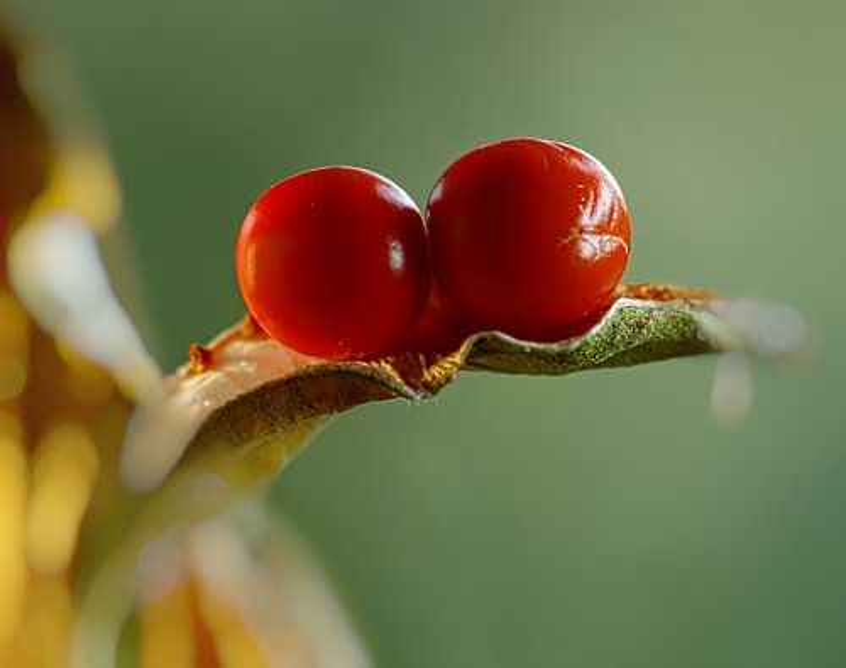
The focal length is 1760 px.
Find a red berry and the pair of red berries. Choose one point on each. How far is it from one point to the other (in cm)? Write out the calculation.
Red berry: at (527, 235), depth ≈ 6.2 cm
Pair of red berries: at (440, 264), depth ≈ 6.4 cm
Gap across the image ≈ 0.3 cm
Depth gap = 6.4 − 6.2 = 0.2 cm
Total distance = √(gap across the image² + depth gap²) = √(0.3² + 0.2²) = 0.4 cm
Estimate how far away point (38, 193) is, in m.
0.08
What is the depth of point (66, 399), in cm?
7.6
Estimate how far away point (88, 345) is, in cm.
7.7
